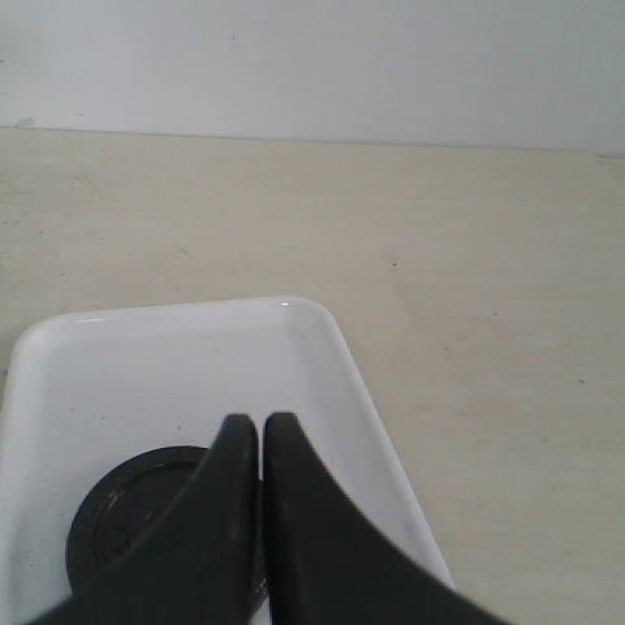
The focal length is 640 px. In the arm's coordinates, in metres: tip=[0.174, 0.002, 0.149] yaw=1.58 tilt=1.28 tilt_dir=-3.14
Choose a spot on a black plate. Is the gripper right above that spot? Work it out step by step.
Black plate: pixel (126, 513)
Spot straight below the gripper: below the picture
Gap right in the picture ~ -0.053 m
Gap up in the picture ~ 0.091 m
Picture right, in the arm's axes = (cos(yaw), sin(yaw)) = (cos(1.58), sin(1.58)) = (-0.009, 1.000)
Picture up, in the arm's axes = (-sin(yaw), cos(yaw)) = (-1.000, -0.009)
Move = gap right * picture right + gap up * picture up = -0.053 * (-0.009, 1.000) + 0.091 * (-1.000, -0.009) = (-0.091, -0.054) m
New position = tip + move = (0.174, 0.002) + (-0.091, -0.054) = (0.083, -0.052) m
Distance to move = sqrt((-0.091)**2 + (-0.054)**2) = 0.106 m
Lined up (within 0.02 m)? 0.106 >= 0.02, so no
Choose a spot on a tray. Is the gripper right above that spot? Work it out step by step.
Tray: pixel (164, 366)
Spot straight below the gripper: below the picture
Gap right in the picture ~ -0.051 m
Gap up in the picture ~ 0.197 m
Picture right, in the arm's axes = (cos(yaw), sin(yaw)) = (cos(1.58), sin(1.58)) = (-0.009, 1.000)
Picture up, in the arm's axes = (-sin(yaw), cos(yaw)) = (-1.000, -0.009)
Move = gap right * picture right + gap up * picture up = -0.051 * (-0.009, 1.000) + 0.197 * (-1.000, -0.009) = (-0.197, -0.053) m
New position = tip + move = (0.174, 0.002) + (-0.197, -0.053) = (-0.023, -0.051) m
Distance to move = sqrt((-0.197)**2 + (-0.053)**2) = 0.204 m
Lined up (within 0.02 m)? 0.204 >= 0.02, so no
